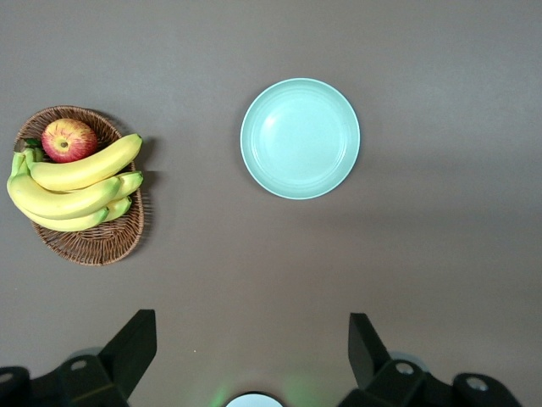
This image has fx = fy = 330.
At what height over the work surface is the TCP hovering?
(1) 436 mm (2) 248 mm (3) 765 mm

(1) 436 mm

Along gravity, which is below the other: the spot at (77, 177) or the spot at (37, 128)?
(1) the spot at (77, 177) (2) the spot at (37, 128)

(2) the spot at (37, 128)

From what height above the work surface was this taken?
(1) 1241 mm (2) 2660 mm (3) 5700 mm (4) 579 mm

(4) 579 mm

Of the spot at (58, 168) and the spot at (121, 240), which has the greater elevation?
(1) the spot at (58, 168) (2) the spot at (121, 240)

(1) the spot at (58, 168)

